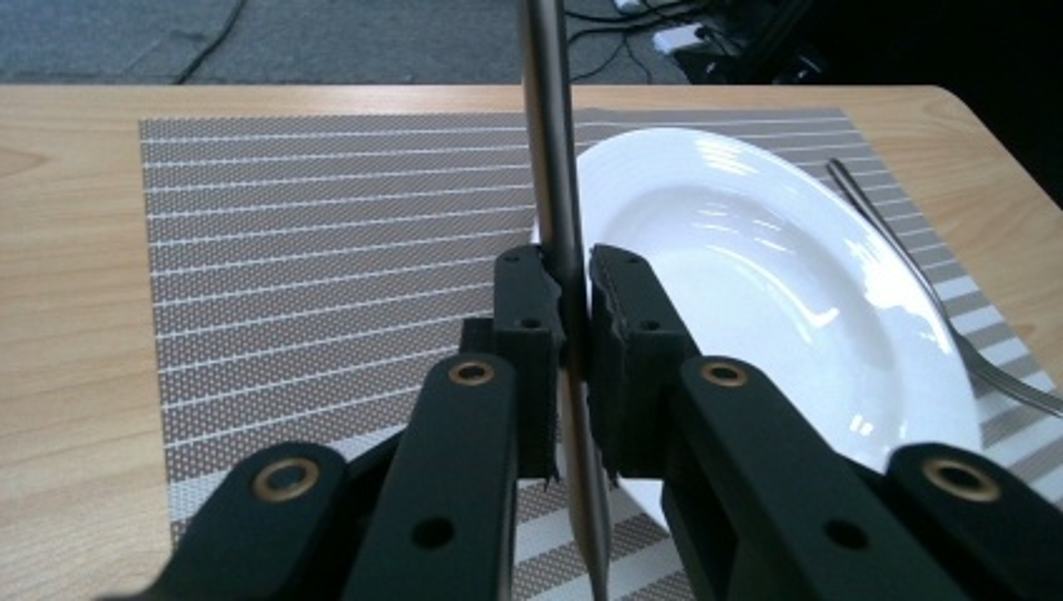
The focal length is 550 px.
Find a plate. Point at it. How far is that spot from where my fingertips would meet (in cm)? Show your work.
Where the fingertips would meet: at (555, 277), depth ≈ 10.8 cm
Plate: at (778, 276), depth ≈ 27.7 cm
Ahead = object depth - fingertip depth = 27.7 - 10.8 = 16.9 cm
Right of the fingertips ≈ 12.1 cm
Down from the fingertips ≈ -0.8 cm
Straight-line distance = √(ahead² + right² + down²) = √(16.9² + 12.1² + (-0.8)²) = 20.8 cm
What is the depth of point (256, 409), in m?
0.18
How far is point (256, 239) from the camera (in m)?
0.21
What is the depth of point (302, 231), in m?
0.22
